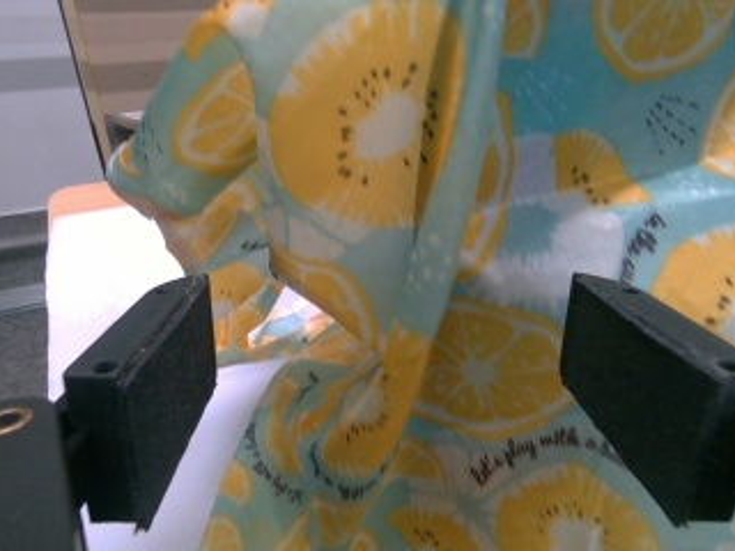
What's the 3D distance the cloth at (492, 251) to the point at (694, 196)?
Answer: About 5.6 centimeters.
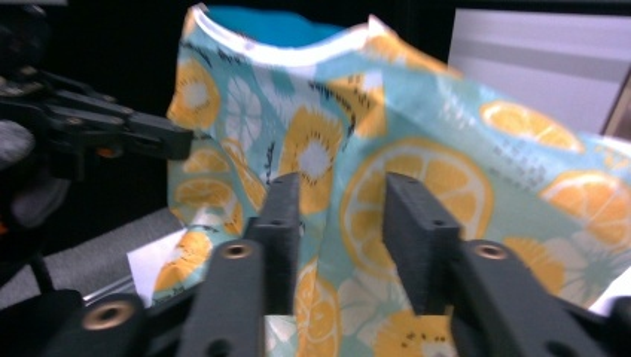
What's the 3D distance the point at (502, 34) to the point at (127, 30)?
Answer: About 140.4 centimeters.
